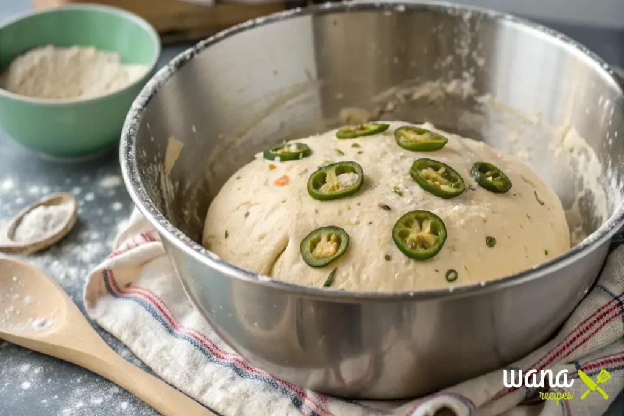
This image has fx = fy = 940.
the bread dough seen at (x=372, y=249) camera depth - 44.0 cm.
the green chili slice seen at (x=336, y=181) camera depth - 47.3 cm.
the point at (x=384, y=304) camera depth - 38.1 cm.
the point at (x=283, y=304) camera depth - 39.7 cm.
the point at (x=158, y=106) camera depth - 49.8 cm.
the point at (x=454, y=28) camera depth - 55.9 cm.
